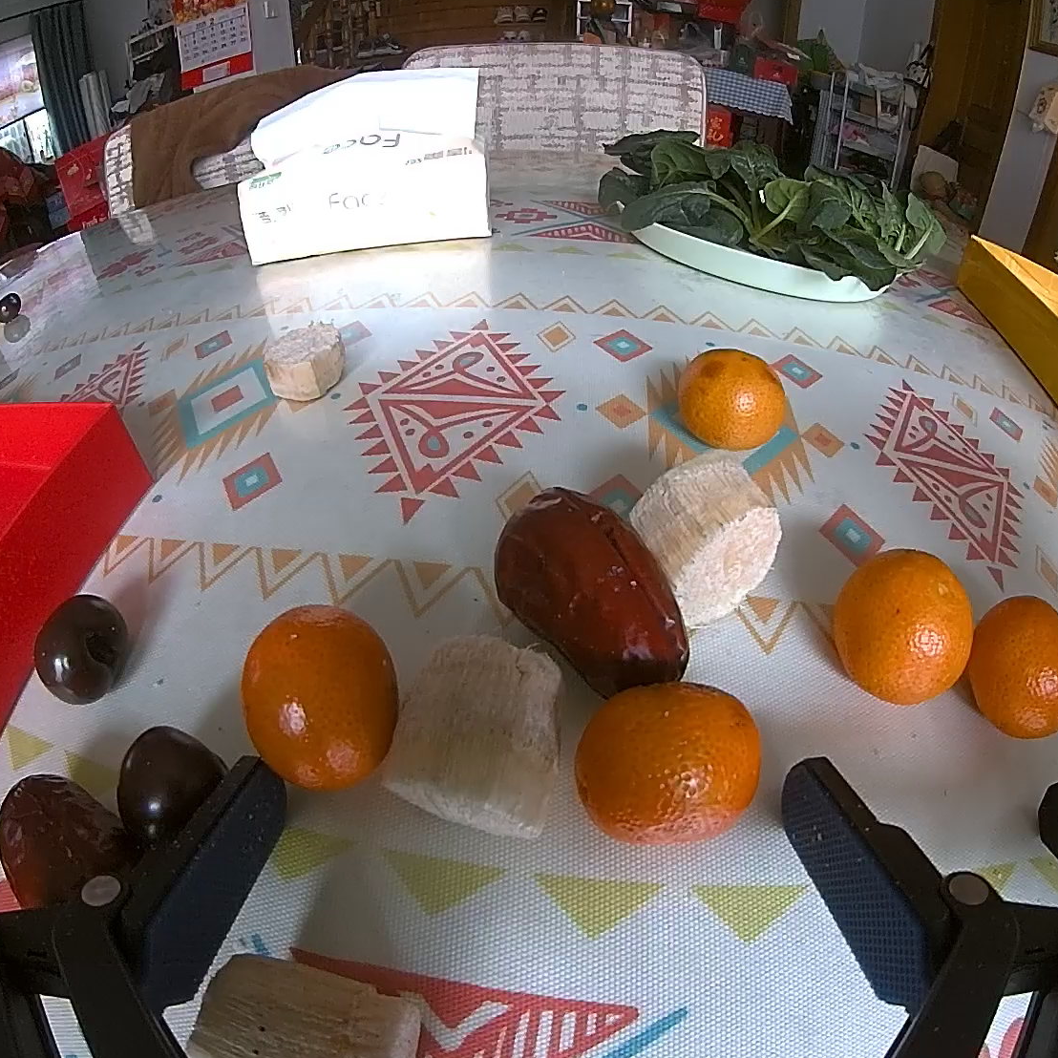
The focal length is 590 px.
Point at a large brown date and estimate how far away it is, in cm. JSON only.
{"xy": [577, 574], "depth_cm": 10.9}
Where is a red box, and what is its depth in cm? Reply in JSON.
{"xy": [720, 121], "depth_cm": 137.5}
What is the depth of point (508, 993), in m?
0.087
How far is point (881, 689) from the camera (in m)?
0.109
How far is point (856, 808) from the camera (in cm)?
8.2
